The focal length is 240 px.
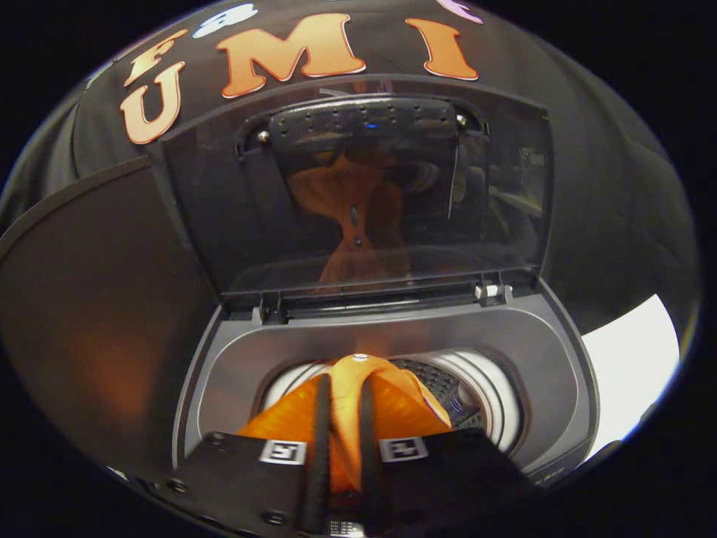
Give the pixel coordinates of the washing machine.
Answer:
[382, 336]

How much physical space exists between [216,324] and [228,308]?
37 mm

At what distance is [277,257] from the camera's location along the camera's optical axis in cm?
26.5

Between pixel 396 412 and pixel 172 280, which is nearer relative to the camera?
pixel 396 412

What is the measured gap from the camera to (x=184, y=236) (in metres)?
0.232

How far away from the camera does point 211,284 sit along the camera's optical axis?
0.267 metres

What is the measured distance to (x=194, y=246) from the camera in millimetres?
245

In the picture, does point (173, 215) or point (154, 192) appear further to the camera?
point (173, 215)

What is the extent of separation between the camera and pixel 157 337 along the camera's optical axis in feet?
0.580

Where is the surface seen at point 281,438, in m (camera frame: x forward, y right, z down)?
(0.064, -0.028, 0.074)

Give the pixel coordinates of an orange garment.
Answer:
[345, 403]

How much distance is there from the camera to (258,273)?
274 mm

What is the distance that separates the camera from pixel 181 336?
0.697 ft

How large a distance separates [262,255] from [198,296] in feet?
0.361

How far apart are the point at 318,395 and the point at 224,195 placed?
235 mm

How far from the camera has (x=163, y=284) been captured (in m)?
0.199

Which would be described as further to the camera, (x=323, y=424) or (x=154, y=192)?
(x=154, y=192)

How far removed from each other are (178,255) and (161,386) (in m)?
0.177

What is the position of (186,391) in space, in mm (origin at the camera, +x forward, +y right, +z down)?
(164, -173, 143)
